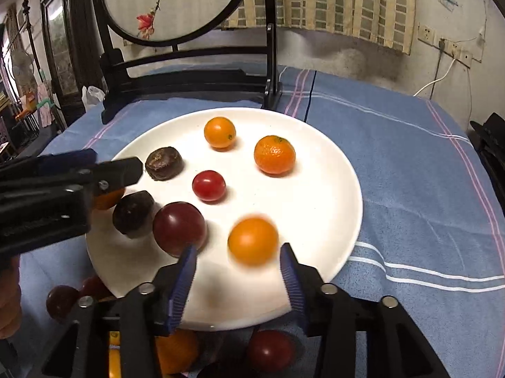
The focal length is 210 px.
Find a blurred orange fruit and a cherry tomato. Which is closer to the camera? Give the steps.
Blurred orange fruit: at (253, 240), depth ≈ 14.2 cm
Cherry tomato: at (209, 185), depth ≈ 18.7 cm
Depths: 14.2 < 18.7
Closer: blurred orange fruit
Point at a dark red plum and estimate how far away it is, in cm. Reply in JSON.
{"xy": [178, 228], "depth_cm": 14.3}
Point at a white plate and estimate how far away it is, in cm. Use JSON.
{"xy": [334, 180], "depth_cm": 18.9}
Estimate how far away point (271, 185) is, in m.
0.21
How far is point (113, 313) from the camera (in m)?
0.06
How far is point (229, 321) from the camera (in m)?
0.10
